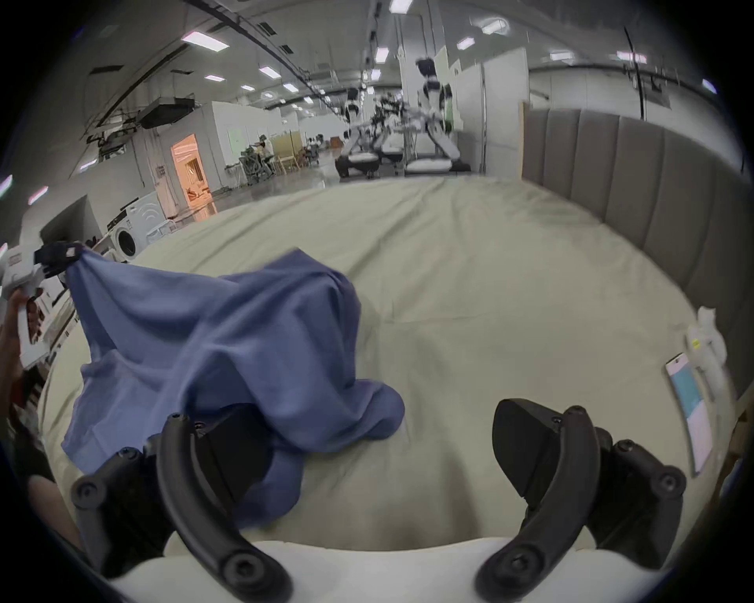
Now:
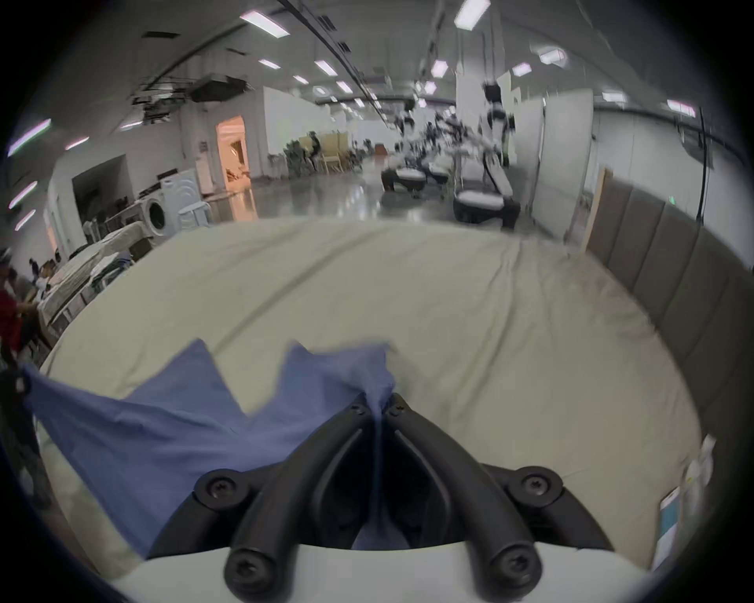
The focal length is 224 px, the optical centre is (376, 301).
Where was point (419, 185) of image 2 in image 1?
[373, 166]
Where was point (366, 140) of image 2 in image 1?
[319, 135]
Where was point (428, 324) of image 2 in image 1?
[330, 234]
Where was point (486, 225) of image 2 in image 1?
hidden
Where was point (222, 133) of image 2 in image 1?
[177, 154]
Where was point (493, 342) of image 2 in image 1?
[387, 234]
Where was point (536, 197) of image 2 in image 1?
[487, 156]
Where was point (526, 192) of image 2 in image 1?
[477, 153]
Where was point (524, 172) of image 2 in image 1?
[473, 135]
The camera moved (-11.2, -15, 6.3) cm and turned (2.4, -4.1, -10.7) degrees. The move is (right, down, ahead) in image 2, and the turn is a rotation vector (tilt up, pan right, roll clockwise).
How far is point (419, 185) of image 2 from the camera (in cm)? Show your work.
Same point in image 1: (373, 166)
Lens distortion: too large to triangulate
Estimated depth ≈ 321.8 cm
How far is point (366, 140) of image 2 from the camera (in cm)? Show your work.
Same point in image 1: (319, 135)
Lens distortion: too large to triangulate
Estimated depth ≈ 626.3 cm
